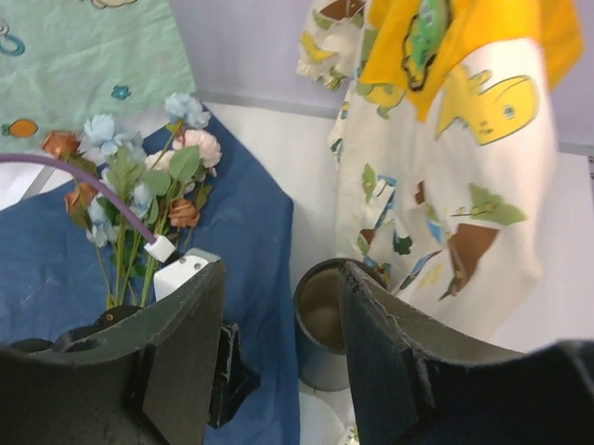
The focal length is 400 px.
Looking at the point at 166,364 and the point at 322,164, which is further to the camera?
the point at 322,164

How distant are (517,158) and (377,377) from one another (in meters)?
0.10

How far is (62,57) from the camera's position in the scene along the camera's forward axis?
17.14 inches

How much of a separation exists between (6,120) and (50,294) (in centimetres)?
22.8

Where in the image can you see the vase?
(315, 362)

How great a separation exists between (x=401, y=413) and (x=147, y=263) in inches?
19.80

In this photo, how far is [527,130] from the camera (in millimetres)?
142

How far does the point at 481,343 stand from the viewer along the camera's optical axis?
0.08 meters

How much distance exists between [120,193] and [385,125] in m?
0.38

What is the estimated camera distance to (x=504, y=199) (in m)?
0.14

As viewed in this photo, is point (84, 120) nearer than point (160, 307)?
No

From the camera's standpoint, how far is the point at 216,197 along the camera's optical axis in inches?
22.34

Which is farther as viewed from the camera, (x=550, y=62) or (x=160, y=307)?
(x=550, y=62)

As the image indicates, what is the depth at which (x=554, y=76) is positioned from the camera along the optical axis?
0.25m

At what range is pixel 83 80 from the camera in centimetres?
46.8

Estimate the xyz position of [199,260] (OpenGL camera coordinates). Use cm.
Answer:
(-8.5, -3.2, -34.4)

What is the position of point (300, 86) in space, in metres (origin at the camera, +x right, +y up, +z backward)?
(0.005, 0.211, -0.624)

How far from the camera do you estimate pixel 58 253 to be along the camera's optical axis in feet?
1.76
